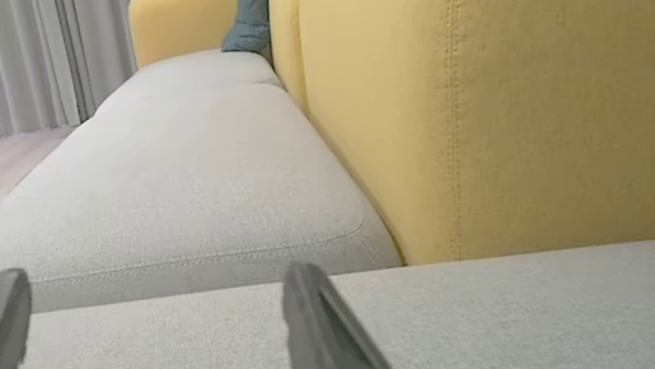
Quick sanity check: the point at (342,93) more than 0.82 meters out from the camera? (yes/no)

yes

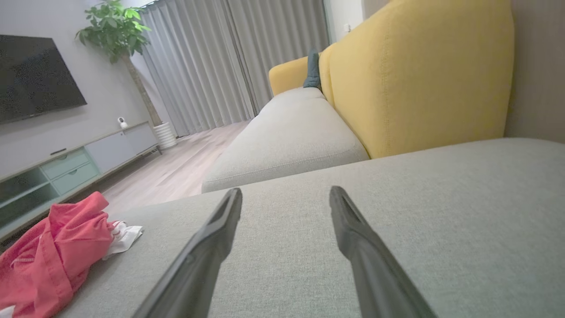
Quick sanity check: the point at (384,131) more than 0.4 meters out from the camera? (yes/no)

yes

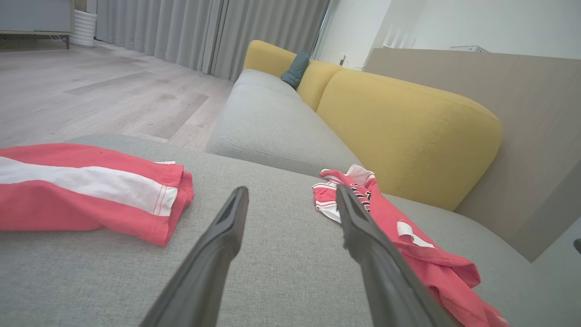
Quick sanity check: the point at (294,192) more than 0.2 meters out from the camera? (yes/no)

yes

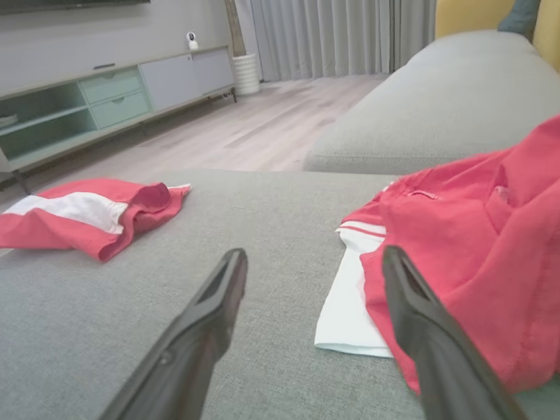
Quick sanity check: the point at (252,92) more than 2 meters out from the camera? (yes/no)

yes

